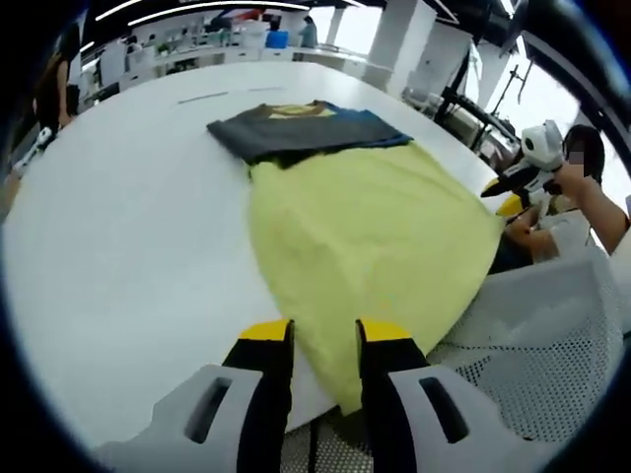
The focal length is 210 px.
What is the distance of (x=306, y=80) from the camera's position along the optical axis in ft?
1.787

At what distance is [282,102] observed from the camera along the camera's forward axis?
367 millimetres

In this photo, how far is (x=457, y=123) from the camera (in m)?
1.528

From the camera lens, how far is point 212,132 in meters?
0.249

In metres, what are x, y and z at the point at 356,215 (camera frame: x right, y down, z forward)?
(0.032, -0.017, 0.203)

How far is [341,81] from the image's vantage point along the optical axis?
0.637m

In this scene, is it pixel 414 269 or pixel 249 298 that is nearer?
pixel 249 298

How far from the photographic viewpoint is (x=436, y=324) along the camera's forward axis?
0.148 m

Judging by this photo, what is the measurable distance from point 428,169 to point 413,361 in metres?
0.319

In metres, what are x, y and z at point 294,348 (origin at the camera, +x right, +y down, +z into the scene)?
(-0.020, 0.076, 0.122)

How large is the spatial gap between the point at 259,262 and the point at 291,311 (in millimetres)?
45

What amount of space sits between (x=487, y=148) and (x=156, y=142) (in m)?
2.728

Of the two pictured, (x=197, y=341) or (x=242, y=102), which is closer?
(x=197, y=341)

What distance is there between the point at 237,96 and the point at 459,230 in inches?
19.71

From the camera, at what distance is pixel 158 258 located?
0.132 metres

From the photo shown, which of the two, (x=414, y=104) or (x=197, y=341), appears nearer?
(x=197, y=341)

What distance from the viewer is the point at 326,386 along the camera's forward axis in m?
0.109

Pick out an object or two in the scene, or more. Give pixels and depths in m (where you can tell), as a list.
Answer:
- grey mesh chair (532,345)
- yellow garment (376,236): 0.192 m
